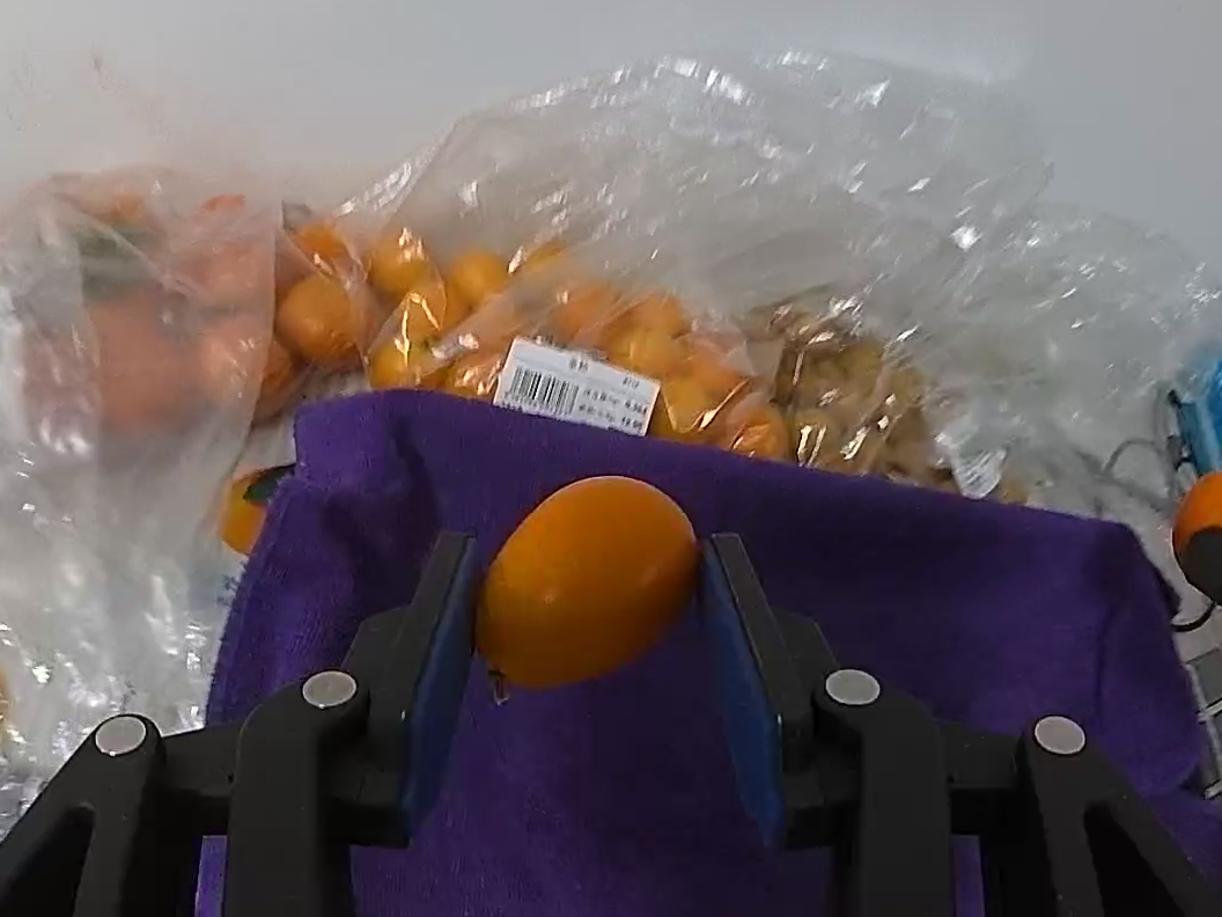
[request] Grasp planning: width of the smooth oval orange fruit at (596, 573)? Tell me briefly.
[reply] Somewhere near 4.1 centimeters.
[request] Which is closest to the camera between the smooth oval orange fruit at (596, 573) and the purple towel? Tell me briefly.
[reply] The smooth oval orange fruit is nearer the lens.
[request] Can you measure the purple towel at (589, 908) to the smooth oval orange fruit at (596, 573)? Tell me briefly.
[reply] Somewhere around 12.3 centimeters.
